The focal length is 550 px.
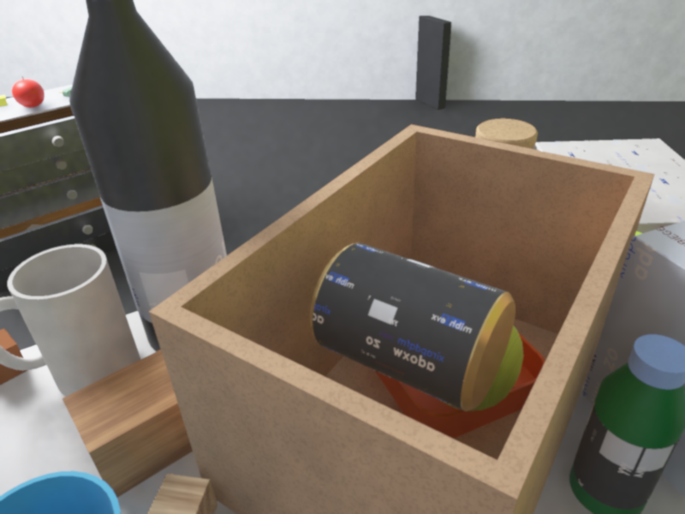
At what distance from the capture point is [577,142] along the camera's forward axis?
71.2 cm

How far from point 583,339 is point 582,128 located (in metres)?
2.494

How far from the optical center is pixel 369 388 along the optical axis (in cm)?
45.9

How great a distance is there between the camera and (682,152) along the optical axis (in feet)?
7.340

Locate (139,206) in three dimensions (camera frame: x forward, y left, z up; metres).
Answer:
(0.408, 0.151, 0.038)

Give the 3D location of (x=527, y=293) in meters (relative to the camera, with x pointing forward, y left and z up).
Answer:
(0.501, -0.169, -0.033)

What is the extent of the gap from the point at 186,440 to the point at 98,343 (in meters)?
0.109

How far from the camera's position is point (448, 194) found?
495 mm

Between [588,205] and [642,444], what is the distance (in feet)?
0.612

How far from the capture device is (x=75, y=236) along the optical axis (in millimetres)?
1629

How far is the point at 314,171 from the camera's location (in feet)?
7.263

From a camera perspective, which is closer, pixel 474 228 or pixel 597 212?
pixel 597 212

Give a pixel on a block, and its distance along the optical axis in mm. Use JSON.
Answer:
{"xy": [130, 423], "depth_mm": 373}

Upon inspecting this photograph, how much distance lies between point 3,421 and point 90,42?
0.310 m

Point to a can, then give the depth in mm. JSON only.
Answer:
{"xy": [413, 323], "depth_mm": 306}

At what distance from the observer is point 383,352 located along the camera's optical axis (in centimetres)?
31.8

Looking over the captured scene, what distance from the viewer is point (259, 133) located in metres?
2.566

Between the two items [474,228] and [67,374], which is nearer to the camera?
[67,374]

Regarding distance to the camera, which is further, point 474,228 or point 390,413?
point 474,228

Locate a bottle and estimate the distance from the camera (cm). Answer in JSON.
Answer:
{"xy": [632, 429], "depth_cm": 31.4}
